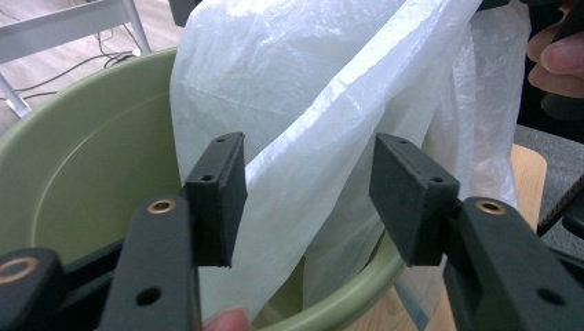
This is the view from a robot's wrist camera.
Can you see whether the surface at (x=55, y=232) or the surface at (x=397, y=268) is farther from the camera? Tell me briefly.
Probably the surface at (x=55, y=232).
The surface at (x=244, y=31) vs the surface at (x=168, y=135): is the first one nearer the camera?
yep
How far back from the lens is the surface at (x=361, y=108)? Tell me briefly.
0.127 meters.
